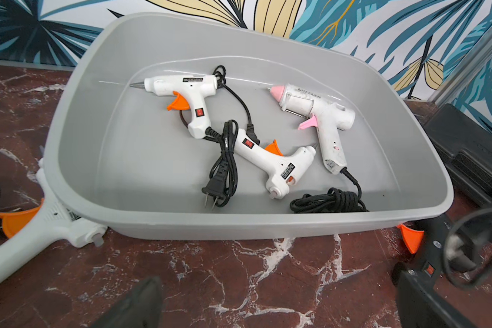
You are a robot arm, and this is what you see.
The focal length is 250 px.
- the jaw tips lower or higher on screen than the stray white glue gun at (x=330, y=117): lower
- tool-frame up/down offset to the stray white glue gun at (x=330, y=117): down by 72 millimeters
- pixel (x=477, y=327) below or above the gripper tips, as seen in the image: below
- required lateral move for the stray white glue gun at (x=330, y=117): right
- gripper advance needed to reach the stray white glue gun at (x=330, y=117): 354 millimeters
